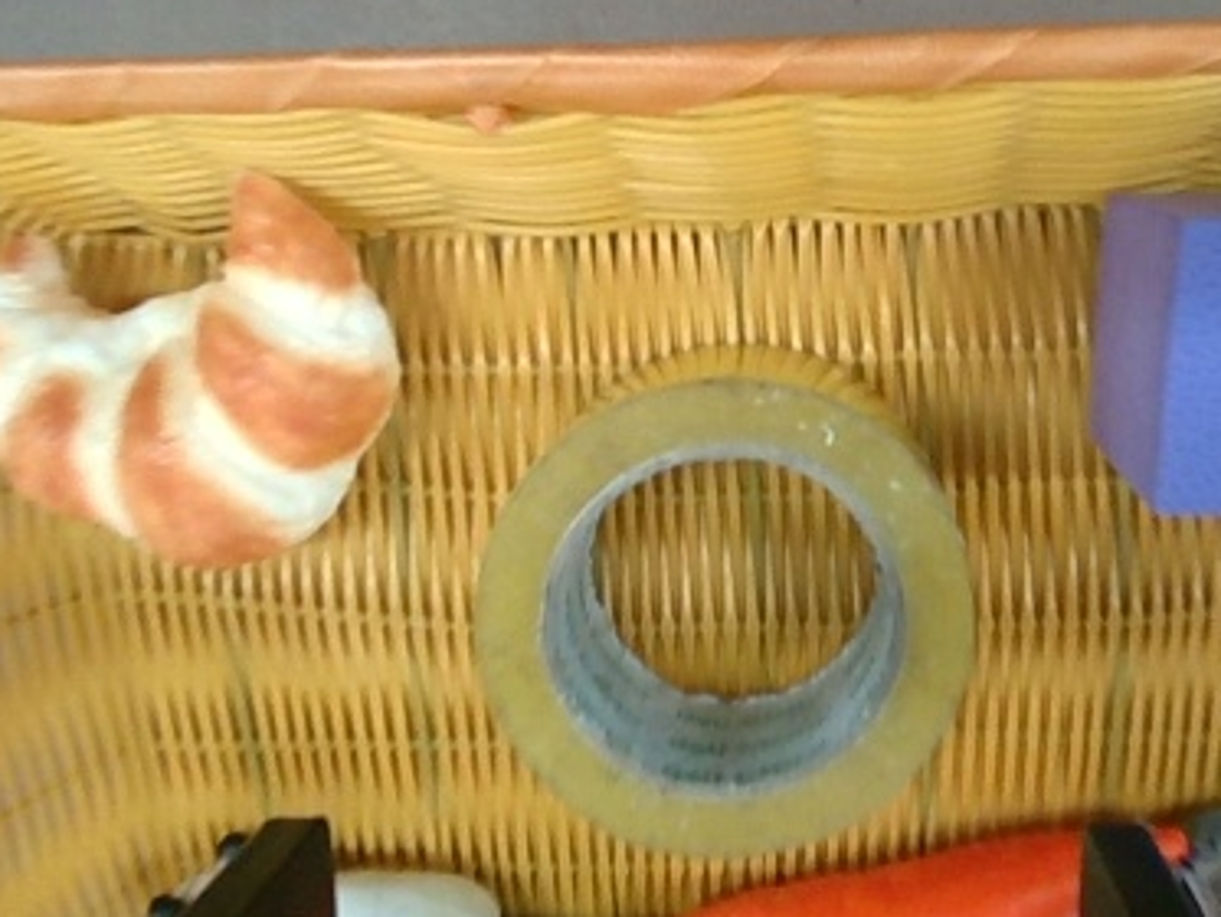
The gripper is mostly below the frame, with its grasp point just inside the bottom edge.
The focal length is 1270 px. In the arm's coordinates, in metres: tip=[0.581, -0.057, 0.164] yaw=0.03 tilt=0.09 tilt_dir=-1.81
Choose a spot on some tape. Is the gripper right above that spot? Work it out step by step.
Tape: pixel (685, 771)
Going straight down, the gripper lands at: (761, 546)
Error right in the picture: about -0.017 m
Error up in the picture: about -0.042 m
Picture right, in the arm's axes = (cos(yaw), sin(yaw)) = (cos(0.03), sin(0.03)) = (1.000, 0.030)
Picture up, in the arm's axes = (-sin(yaw), cos(yaw)) = (-0.030, 1.000)
Move = error right * picture right + error up * picture up = -0.017 * (1.000, 0.030) + (-0.042) * (-0.030, 1.000) = (-0.016, -0.043) m
Target = tip + move = (0.581, -0.057) + (-0.016, -0.043) = (0.565, -0.100) m
Distance to move = sqrt((-0.016)^2 + (-0.043)^2) = 0.046 m
Lined up (within 0.02 m)? 0.046 >= 0.02, so no
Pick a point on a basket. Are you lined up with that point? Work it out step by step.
Basket: pixel (44, 712)
Going straight down, the gripper lands at: (761, 546)
Error right in the picture: about -0.184 m
Error up in the picture: about -0.036 m
Picture right, in the arm's axes = (cos(yaw), sin(yaw)) = (cos(0.03), sin(0.03)) = (1.000, 0.030)
Picture up, in the arm's axes = (-sin(yaw), cos(yaw)) = (-0.030, 1.000)
Move = error right * picture right + error up * picture up = -0.184 * (1.000, 0.030) + (-0.036) * (-0.030, 1.000) = (-0.183, -0.042) m
Target = tip + move = (0.581, -0.057) + (-0.183, -0.042) = (0.398, -0.099) m
Distance to move = sqrt((-0.183)^2 + (-0.042)^2) = 0.188 m
Lined up (within 0.02 m)? 0.188 >= 0.02, so no
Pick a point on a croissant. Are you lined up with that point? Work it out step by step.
Croissant: pixel (204, 420)
Going straight down, the gripper lands at: (761, 546)
Error right in the picture: about -0.118 m
Error up in the picture: about 0.045 m
Picture right, in the arm's axes = (cos(yaw), sin(yaw)) = (cos(0.03), sin(0.03)) = (1.000, 0.030)
Picture up, in the arm's axes = (-sin(yaw), cos(yaw)) = (-0.030, 1.000)
Move = error right * picture right + error up * picture up = -0.118 * (1.000, 0.030) + 0.045 * (-0.030, 1.000) = (-0.119, 0.041) m
Target = tip + move = (0.581, -0.057) + (-0.119, 0.041) = (0.462, -0.016) m
Distance to move = sqrt((-0.119)^2 + 0.041^2) = 0.126 m
Lined up (within 0.02 m)? 0.126 >= 0.02, so no
